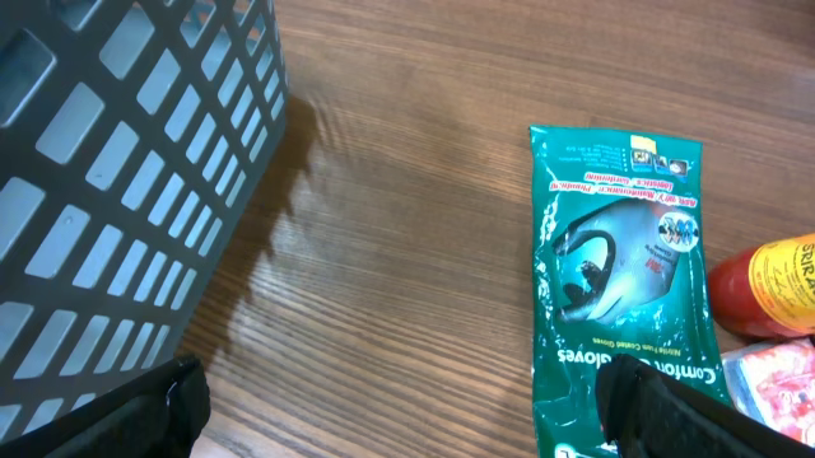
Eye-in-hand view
> Distance the end effector must still advance to come level with the red bottle at column 762, row 281, in centimetres?
15.0 centimeters.
> my fingertips and the teal packet at column 618, row 260, less than 40 centimeters apart?
Yes.
